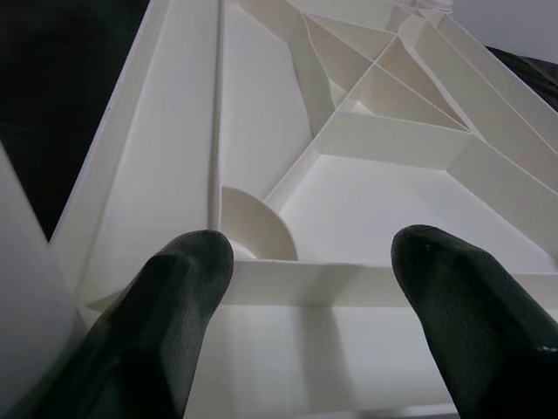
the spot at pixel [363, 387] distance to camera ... 11.6 centimeters
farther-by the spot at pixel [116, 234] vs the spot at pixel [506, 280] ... 5.6 centimeters
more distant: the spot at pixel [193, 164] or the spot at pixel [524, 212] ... the spot at pixel [524, 212]
